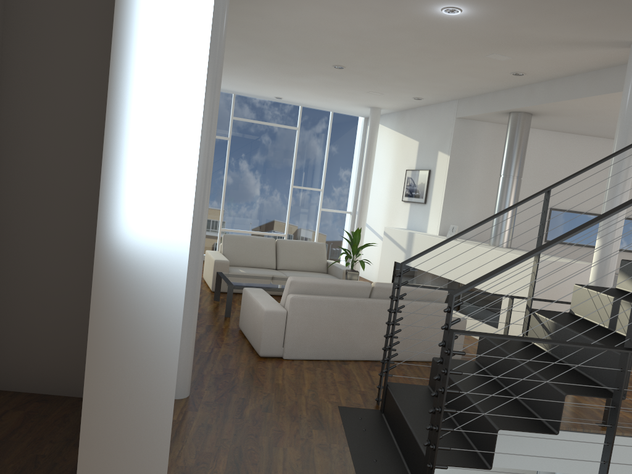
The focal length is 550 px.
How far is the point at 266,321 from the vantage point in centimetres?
368

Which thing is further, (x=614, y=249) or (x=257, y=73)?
(x=257, y=73)

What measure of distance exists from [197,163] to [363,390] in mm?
2741

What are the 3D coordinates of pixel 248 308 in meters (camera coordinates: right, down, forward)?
(-0.51, 0.43, 4.11)

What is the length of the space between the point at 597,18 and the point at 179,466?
3383 mm

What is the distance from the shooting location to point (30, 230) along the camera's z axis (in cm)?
263

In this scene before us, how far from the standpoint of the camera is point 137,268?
0.82 metres

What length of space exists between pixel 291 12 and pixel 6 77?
2061mm

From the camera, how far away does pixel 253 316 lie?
394 centimetres

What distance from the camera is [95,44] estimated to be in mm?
2554

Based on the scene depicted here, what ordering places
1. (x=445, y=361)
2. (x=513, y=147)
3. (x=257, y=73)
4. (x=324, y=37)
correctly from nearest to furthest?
(x=445, y=361) → (x=324, y=37) → (x=513, y=147) → (x=257, y=73)

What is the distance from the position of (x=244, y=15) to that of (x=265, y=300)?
84.0 inches

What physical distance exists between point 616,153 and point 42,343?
3.12m

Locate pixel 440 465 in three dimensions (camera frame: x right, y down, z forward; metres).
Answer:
(0.48, 0.82, 2.09)

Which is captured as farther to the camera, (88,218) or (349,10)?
(349,10)

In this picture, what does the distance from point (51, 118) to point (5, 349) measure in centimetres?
115

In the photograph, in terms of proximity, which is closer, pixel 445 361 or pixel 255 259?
pixel 445 361

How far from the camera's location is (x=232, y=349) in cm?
385

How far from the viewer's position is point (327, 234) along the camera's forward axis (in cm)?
856

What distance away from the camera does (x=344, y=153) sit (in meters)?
8.48

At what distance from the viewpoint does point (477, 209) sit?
20.9 ft

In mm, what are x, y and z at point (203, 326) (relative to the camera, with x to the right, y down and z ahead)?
(-896, 596, 4353)

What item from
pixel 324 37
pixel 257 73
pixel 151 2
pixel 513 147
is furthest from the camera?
pixel 257 73
